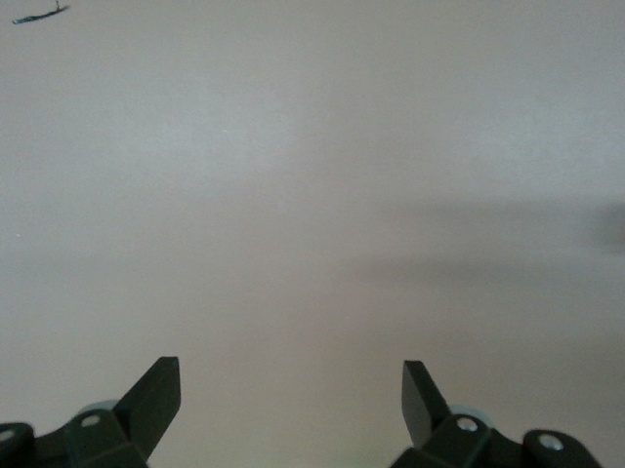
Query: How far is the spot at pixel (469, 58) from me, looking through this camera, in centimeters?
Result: 54.4 centimeters.
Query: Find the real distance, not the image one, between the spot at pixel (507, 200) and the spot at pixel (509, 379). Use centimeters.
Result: 30.3 centimeters.
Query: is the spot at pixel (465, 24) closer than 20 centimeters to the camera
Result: No.
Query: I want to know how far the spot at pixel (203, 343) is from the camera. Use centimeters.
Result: 64.1 centimeters.
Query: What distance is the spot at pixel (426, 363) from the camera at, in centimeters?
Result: 63.1 centimeters.
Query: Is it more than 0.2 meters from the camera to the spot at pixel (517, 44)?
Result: Yes.
